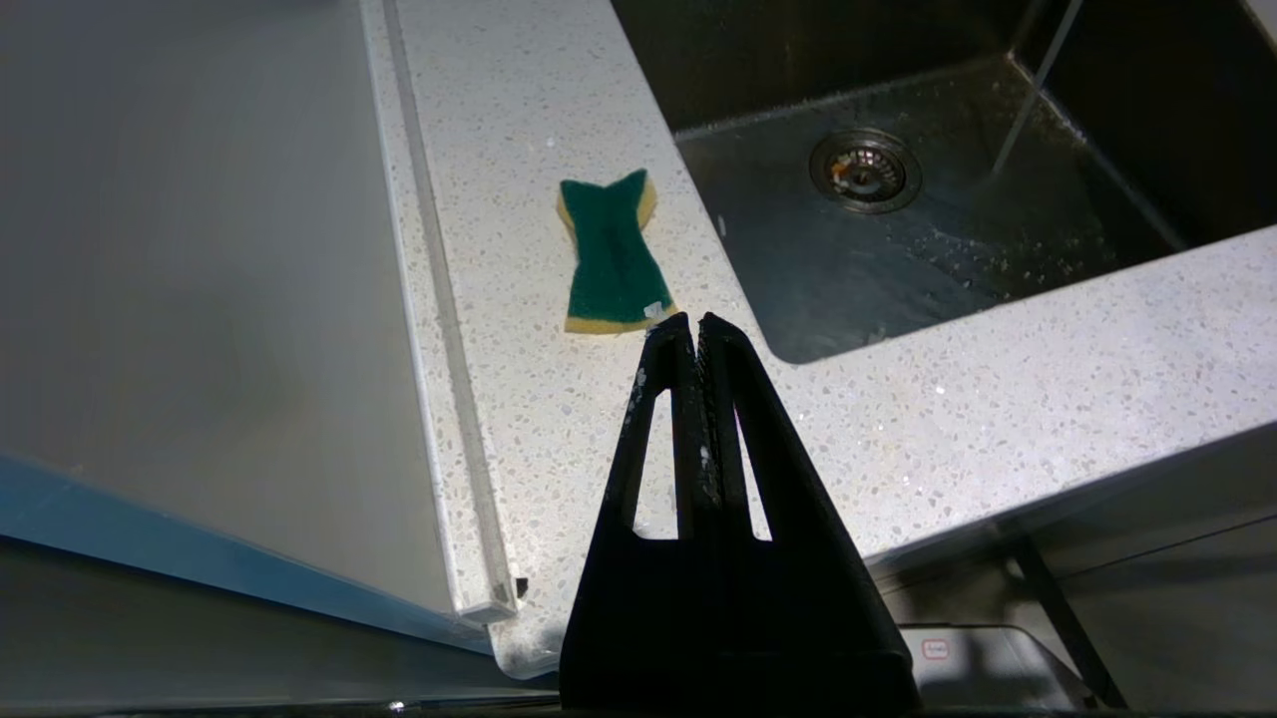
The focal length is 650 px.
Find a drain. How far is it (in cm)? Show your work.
Pixel: (866, 173)
Opposite edges: (810, 171), (920, 171)
Size in pixels = 920 − 810 = 110 px
Real size ≈ 11.4 cm
Depth = focal length × real size ÷ size in pixels = 650 × 11.4 ÷ 110 = 67.4 cm
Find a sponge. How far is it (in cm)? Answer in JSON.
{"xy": [619, 300], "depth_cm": 35.6}
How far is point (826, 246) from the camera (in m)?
0.627
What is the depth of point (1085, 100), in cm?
67.8
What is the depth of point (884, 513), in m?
0.301
